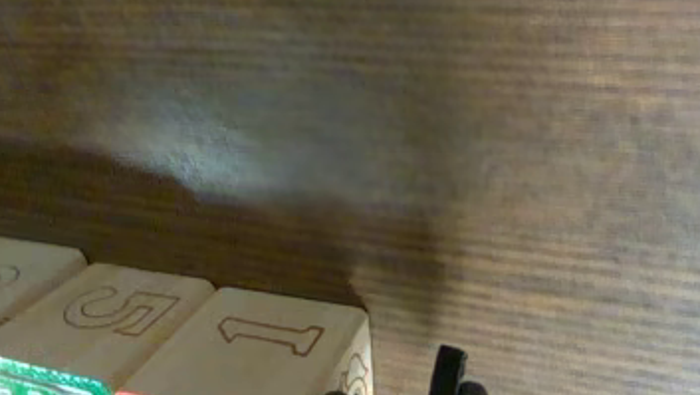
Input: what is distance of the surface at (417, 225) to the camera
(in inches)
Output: around 4.0 in
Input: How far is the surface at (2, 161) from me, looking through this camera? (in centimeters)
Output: around 13.0 cm
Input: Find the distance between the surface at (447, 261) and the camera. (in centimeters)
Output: around 10.3 cm
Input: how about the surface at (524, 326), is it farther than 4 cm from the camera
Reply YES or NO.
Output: YES
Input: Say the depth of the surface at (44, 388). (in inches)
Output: around 4.1 in
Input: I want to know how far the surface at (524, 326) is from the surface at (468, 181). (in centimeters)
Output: around 2.6 cm
